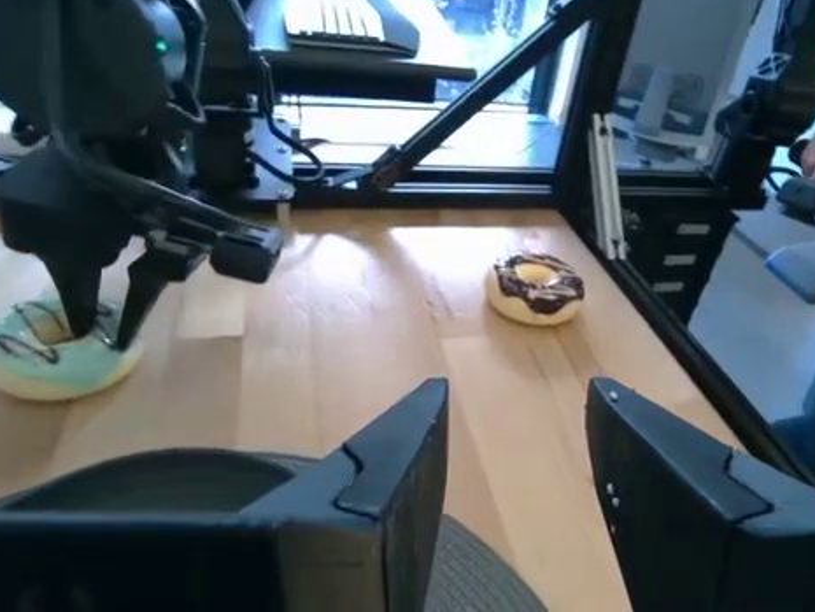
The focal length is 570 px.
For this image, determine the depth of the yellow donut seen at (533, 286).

18.4 in.

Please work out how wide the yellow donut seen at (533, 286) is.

3.2 in.

